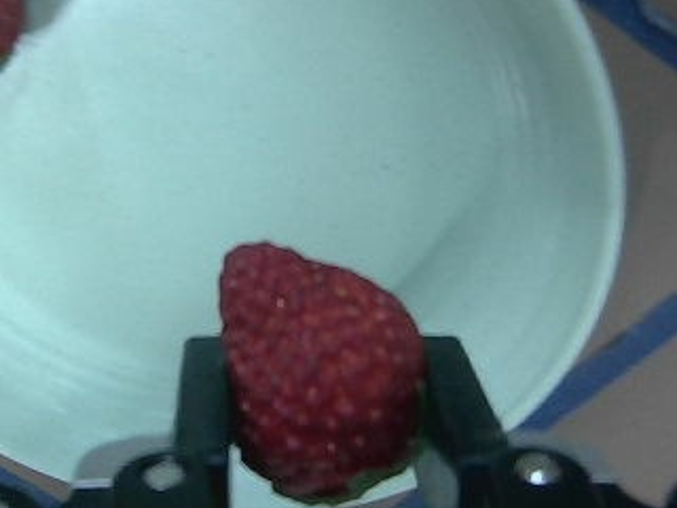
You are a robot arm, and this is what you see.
### In this picture, how far from the camera is pixel (238, 109), in centimetres? Digits only.
21.9

### Let me know the depth of pixel (240, 365). (in centimetres) Digits only.
13.8

### how much behind pixel (284, 492) is pixel (589, 240)
(in centimetres) Digits only.
6.8

### Is pixel (479, 424) less than 10 cm from the camera? Yes or no?
no

